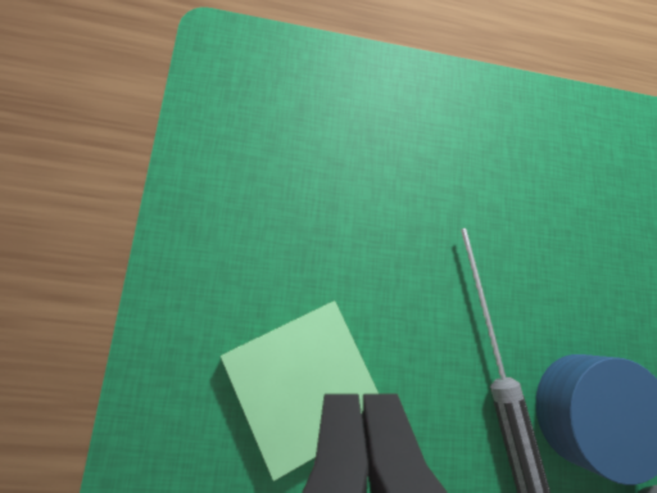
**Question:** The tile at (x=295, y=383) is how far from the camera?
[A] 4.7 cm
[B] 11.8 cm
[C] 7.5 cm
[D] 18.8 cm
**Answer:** [D]

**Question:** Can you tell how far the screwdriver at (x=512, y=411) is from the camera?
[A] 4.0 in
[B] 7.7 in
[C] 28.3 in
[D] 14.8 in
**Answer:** [B]

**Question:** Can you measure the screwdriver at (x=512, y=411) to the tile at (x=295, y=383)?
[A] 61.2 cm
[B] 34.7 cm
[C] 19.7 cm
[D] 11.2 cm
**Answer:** [D]

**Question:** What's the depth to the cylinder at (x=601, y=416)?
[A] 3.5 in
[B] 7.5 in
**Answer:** [B]

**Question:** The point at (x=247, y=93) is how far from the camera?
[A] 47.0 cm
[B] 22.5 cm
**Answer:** [B]

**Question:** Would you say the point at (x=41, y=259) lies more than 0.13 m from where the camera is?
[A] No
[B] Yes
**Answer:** [B]

